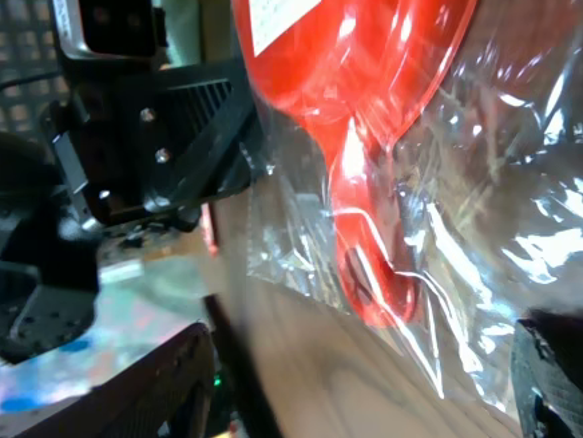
(1) With 9.9 centimetres more along my pointing direction, would I still be short of the red handle at (380, 291)?
Solution: No
(2) After a 8 centimetres push forward along its pointing axis, is the end effector still shy of the scoop at (348, 73)?
Solution: No
(3) to point at the scoop at (348, 73) how must the gripper move in left right and up down
Say it as you would aloud.
Solution: Left by zero centimetres, up by five centimetres
(4) Within 3 centimetres, is the end effector aimed at the red handle at (380, 291)?
Solution: Yes
